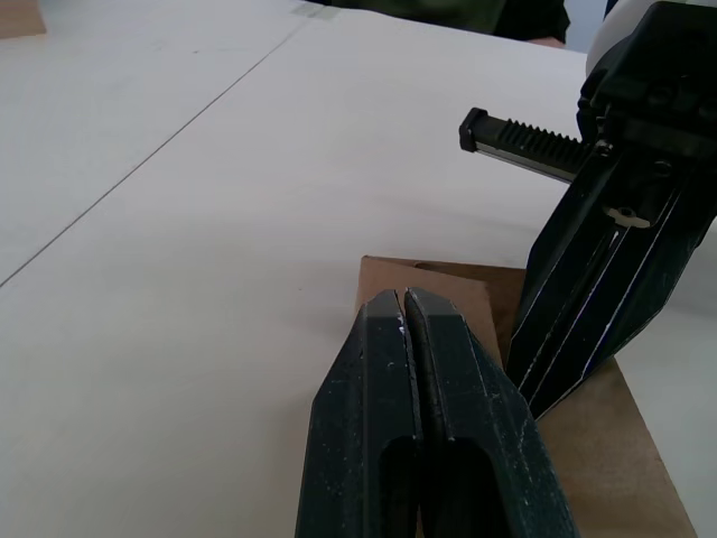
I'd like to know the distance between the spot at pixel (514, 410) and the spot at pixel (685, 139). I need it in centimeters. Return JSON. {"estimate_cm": 8.2}
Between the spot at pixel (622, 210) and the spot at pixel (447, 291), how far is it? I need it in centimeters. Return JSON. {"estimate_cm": 4.5}
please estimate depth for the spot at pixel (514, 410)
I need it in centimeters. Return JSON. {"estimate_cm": 6.1}
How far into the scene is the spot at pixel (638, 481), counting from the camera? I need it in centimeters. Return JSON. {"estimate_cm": 8.9}
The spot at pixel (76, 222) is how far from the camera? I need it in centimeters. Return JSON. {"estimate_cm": 22.8}
